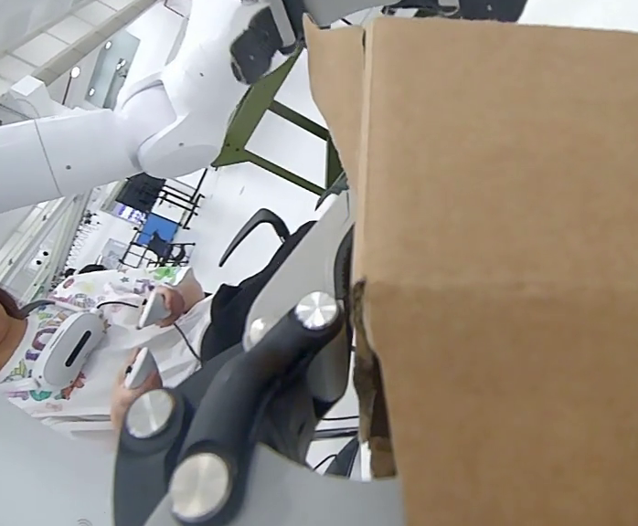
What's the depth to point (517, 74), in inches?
around 3.5 inches
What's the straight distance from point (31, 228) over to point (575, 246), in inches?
around 263.1 inches
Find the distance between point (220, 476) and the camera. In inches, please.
around 2.6 inches
